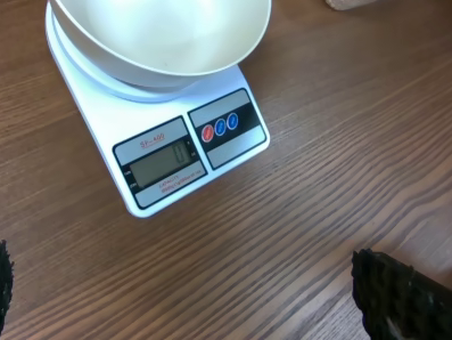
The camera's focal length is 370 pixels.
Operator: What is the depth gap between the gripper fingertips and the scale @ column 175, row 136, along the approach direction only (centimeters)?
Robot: ~20.6 centimeters.
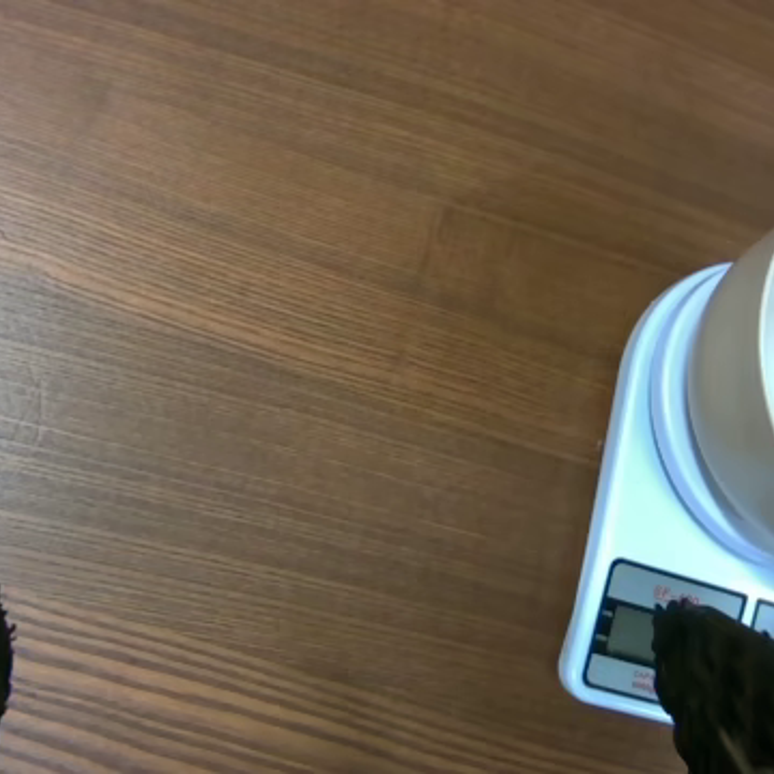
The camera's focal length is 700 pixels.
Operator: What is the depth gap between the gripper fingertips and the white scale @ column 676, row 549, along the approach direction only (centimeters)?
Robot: ~16.9 centimeters.
